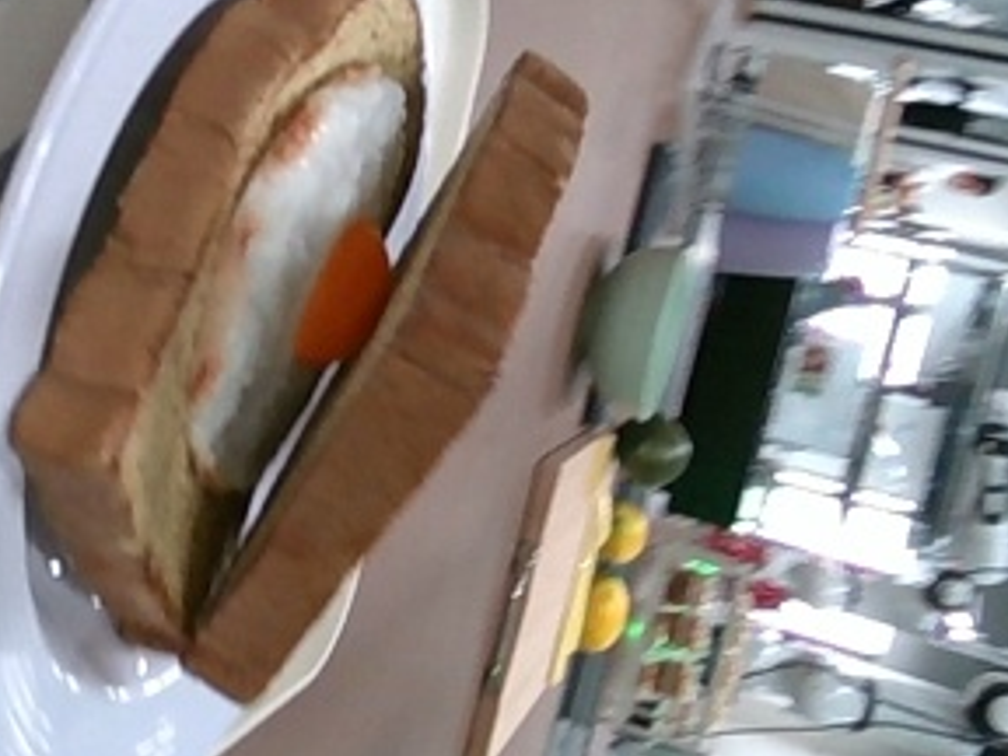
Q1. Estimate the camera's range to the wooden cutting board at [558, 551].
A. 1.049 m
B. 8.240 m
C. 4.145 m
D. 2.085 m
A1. A

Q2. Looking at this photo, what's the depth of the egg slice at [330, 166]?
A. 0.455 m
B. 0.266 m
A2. B

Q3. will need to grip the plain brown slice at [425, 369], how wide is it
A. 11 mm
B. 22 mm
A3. B

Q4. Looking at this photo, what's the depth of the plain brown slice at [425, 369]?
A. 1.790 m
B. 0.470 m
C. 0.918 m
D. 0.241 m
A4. D

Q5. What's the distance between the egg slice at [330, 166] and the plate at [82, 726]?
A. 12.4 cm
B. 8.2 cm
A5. A

